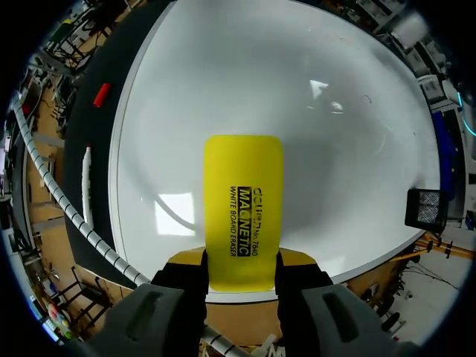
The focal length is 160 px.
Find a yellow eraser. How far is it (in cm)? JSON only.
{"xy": [243, 163], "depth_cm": 8.6}
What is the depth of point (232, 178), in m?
0.086
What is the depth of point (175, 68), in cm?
14.7
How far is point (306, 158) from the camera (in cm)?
15.6
